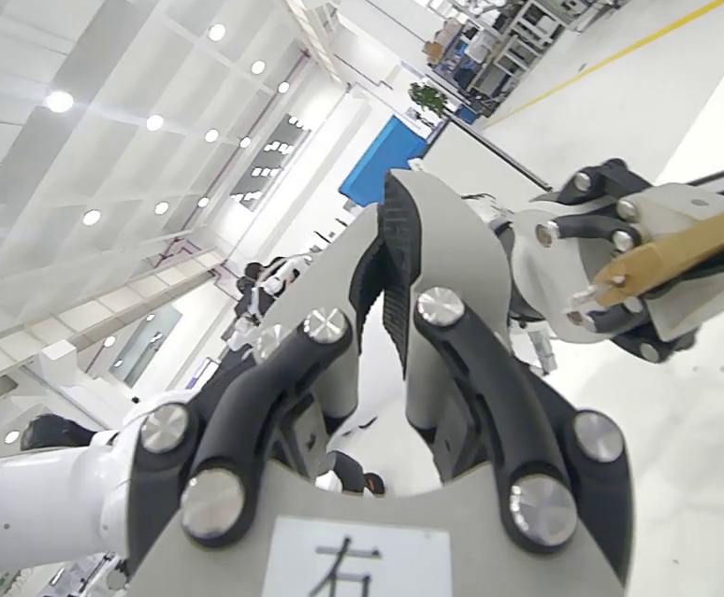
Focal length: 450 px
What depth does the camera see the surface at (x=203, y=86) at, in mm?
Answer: 5301
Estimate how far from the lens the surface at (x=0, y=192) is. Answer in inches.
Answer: 156.5
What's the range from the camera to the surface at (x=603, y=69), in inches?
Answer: 132.1
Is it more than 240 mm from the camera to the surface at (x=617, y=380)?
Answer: yes
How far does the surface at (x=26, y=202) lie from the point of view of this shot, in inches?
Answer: 165.8
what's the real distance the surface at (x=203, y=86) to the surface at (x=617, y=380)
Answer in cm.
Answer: 605.1
